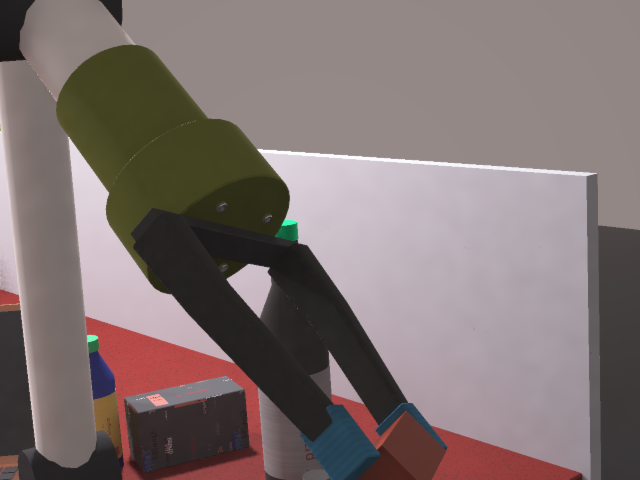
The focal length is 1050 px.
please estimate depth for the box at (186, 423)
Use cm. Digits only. 123
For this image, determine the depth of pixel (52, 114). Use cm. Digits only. 73
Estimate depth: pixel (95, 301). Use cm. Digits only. 188
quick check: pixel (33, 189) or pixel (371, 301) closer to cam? pixel (33, 189)
